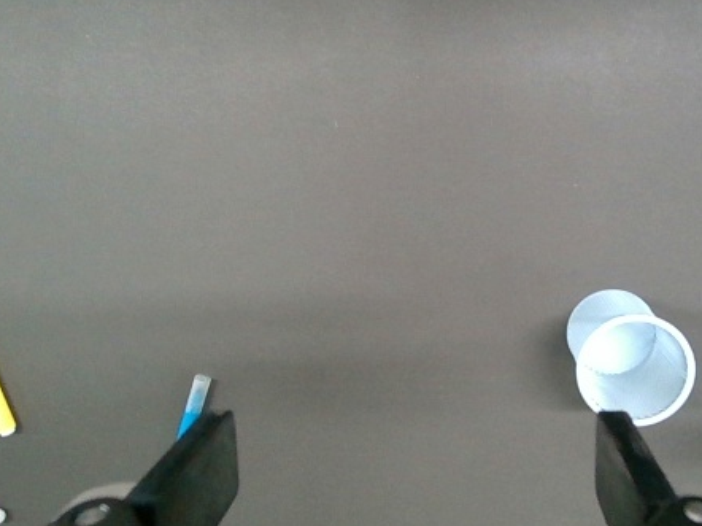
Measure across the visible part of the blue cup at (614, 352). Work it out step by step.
Physical size ≈ 11.8 cm
Opposite edges: (571, 318), (681, 407)
Size in the image = sqrt((681 - 571)^2 + (407 - 318)^2) = 141 px
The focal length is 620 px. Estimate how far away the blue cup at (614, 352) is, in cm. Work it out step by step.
Distance = focal length * physical size / size in the image = 620 * 11.8 / 141 = 51.9 cm
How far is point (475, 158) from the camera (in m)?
0.549
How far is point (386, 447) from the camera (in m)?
0.592
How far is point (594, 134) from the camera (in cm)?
54.1
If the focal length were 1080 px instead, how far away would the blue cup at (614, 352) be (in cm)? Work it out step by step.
Distance = focal length * physical size / size in the image = 1080 * 11.8 / 141 = 90.4 cm
